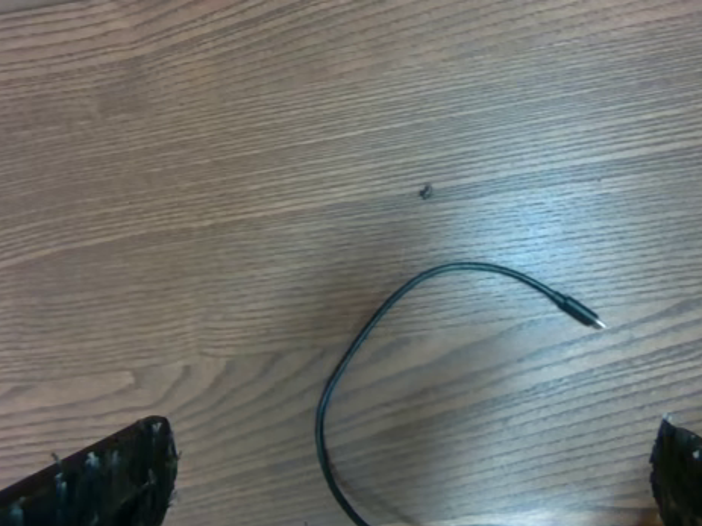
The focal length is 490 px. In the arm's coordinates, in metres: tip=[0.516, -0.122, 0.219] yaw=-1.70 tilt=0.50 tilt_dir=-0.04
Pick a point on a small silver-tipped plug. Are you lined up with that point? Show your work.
Small silver-tipped plug: pixel (587, 320)
Where the gripper would land: (435, 340)
Error right in the picture: about 0.096 m
Error up in the picture: about 0.013 m
Picture right, in the arm's axes = (cos(yaw), sin(yaw)) = (cos(-1.70), sin(-1.70)) = (-0.129, -0.992)
Picture up, in the arm's axes = (-sin(yaw), cos(yaw)) = (0.992, -0.129)
Move = error right * picture right + error up * picture up = 0.096 * (-0.129, -0.992) + 0.013 * (0.992, -0.129) = (0.001, -0.097) m
New position = tip + move = (0.516, -0.122) + (0.001, -0.097) = (0.517, -0.219) m
Distance to move = sqrt(0.001^2 + (-0.097)^2) = 0.097 m
Lined up (within 0.02 m)? 0.097 >= 0.02, so no
